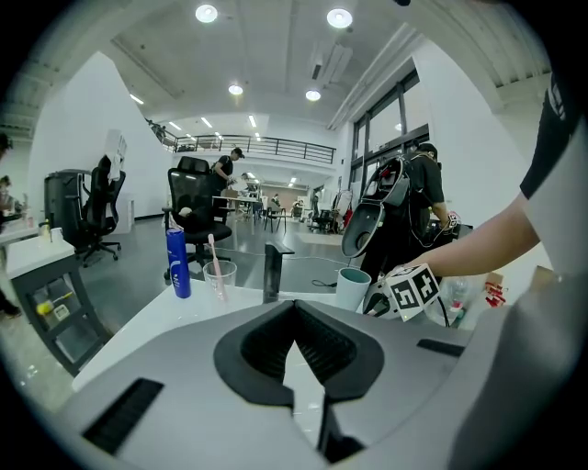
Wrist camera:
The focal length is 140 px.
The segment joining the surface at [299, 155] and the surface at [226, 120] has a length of 4.04 meters.
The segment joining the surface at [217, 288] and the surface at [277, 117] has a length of 7.42 meters.
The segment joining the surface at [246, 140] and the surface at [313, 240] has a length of 5.60 meters.
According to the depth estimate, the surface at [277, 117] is 5.35 meters from the camera.
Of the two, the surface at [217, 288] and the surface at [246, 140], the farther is the surface at [246, 140].
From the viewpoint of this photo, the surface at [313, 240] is 3.32 meters away.
